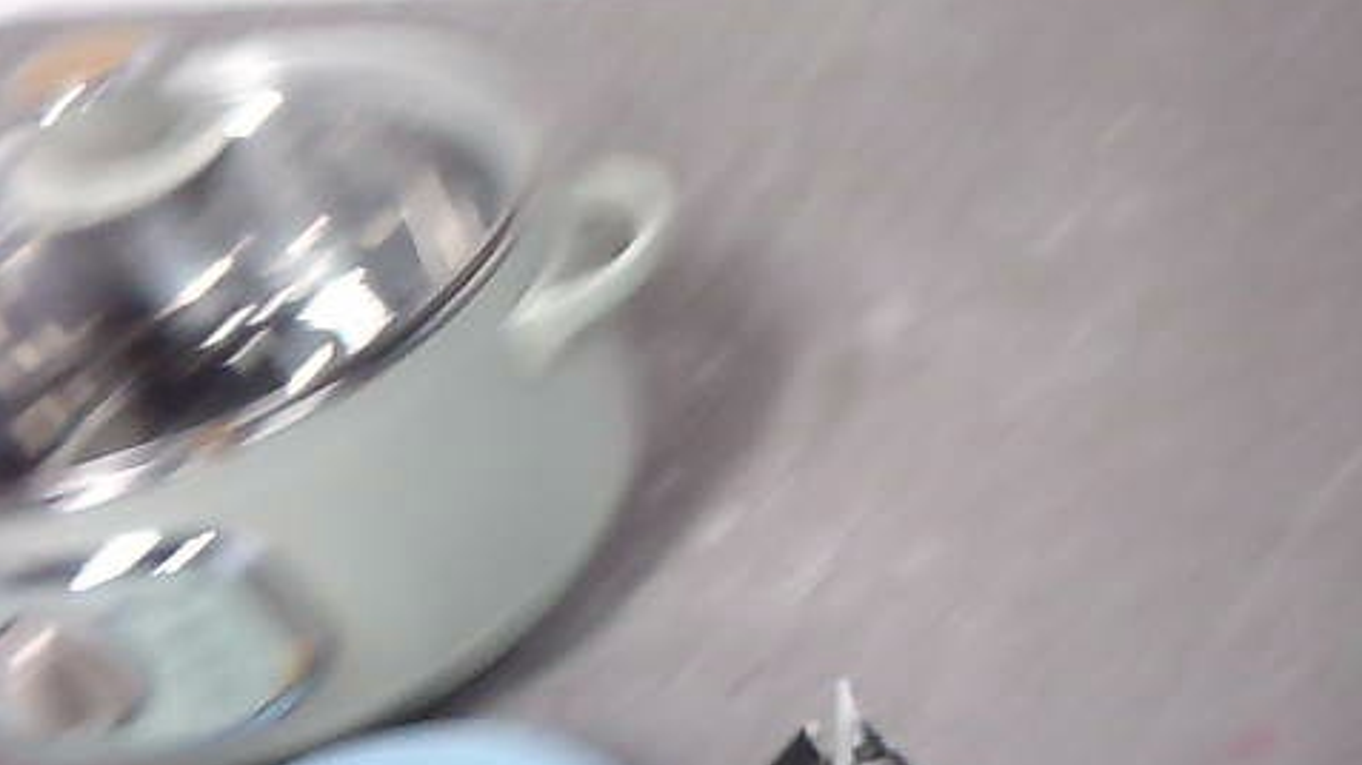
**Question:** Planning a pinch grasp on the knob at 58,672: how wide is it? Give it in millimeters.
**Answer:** Around 39 millimeters, I'd say.

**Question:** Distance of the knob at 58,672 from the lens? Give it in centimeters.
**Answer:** 34.5 centimeters.

